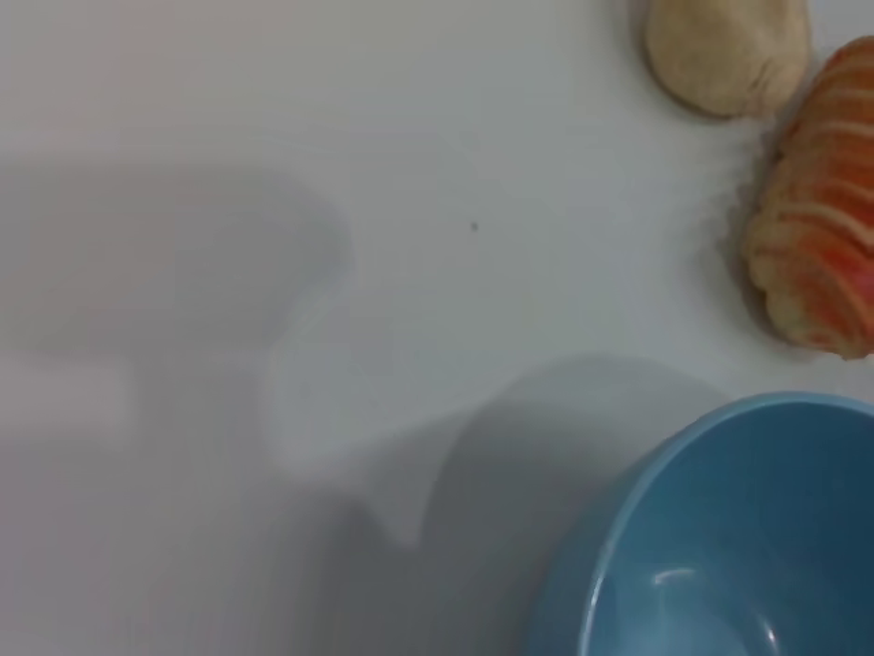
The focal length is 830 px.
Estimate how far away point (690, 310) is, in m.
0.290
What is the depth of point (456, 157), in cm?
27.4
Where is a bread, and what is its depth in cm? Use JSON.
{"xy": [820, 245], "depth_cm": 27.6}
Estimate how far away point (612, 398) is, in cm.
26.8
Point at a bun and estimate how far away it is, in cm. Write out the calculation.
Pixel: (724, 56)
Endpoints: (647, 60), (810, 60)
Size in pixels = 810 - 647 = 163 px
True size: about 5.8 cm
Distance from the camera = focal length * true size / size in pixels = 830 * 5.8 / 163 = 29.5 cm
